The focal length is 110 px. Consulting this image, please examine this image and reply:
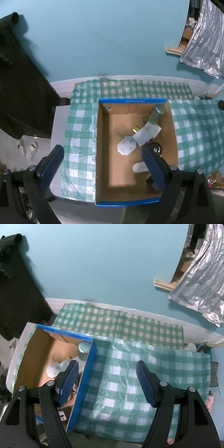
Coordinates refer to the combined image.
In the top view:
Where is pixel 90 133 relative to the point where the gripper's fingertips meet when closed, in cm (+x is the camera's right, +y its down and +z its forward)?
(-6.8, 4.1, 24.6)

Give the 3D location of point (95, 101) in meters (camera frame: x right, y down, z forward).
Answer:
(-0.127, -0.080, 0.829)

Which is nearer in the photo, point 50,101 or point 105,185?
point 105,185

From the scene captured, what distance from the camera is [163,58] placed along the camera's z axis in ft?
2.163

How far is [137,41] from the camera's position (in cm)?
55.5

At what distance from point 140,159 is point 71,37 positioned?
735mm

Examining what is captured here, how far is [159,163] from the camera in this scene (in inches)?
3.01

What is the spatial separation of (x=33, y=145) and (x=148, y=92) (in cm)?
140.8

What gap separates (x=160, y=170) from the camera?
68 millimetres

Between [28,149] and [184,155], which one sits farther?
[28,149]

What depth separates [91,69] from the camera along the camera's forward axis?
31.02 inches

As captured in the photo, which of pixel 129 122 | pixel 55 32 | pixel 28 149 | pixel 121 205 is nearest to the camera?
pixel 121 205

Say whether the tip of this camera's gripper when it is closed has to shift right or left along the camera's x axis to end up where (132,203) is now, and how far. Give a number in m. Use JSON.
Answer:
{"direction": "right", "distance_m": 0.071}

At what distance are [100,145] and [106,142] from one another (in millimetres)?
45

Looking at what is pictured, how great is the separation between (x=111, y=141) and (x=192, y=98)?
92.0cm

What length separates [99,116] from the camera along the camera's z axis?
319 millimetres

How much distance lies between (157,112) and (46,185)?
0.324 meters

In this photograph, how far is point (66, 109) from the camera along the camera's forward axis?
1.379ft

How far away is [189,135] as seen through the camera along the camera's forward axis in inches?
13.99

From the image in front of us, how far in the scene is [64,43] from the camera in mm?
526

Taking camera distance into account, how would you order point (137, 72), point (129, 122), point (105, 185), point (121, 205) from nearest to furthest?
point (121, 205) → point (105, 185) → point (129, 122) → point (137, 72)

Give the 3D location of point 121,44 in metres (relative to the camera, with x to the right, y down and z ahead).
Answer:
(0.071, -0.436, 0.583)

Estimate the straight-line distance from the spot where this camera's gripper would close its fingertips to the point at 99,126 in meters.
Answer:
0.180

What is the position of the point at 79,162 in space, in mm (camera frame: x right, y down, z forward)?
(-112, 179, 330)

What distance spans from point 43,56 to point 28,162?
4.060 ft

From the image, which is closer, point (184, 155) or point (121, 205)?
point (121, 205)

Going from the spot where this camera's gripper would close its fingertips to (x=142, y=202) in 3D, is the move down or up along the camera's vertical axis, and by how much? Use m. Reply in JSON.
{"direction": "down", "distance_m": 0.187}
